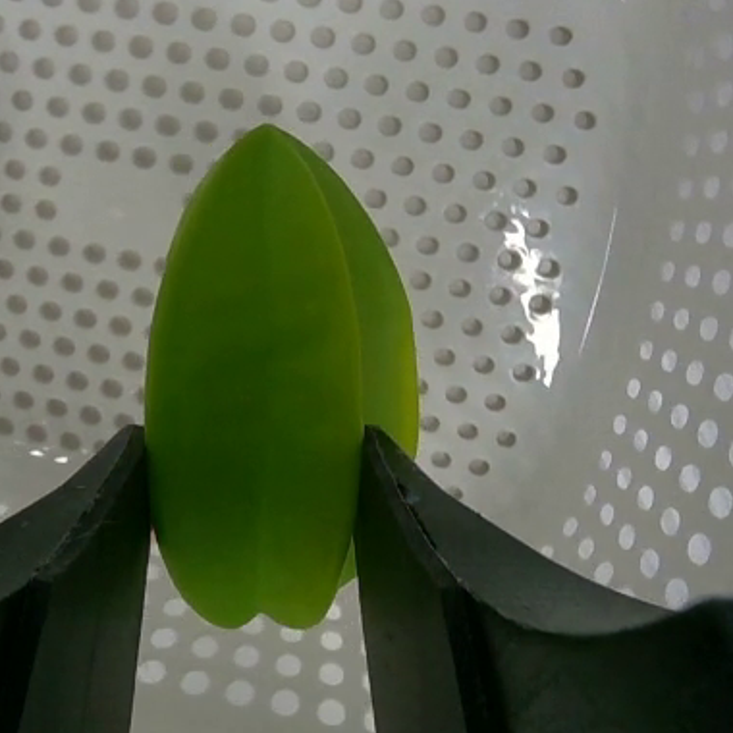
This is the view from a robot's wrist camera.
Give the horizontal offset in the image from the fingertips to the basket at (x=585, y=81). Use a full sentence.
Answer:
To be in line with the basket at (x=585, y=81), the fingertips should slide 9.1 centimeters right.
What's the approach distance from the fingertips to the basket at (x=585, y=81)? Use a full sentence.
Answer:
The approach depth from the fingertips to the basket at (x=585, y=81) is about 10.9 centimeters.
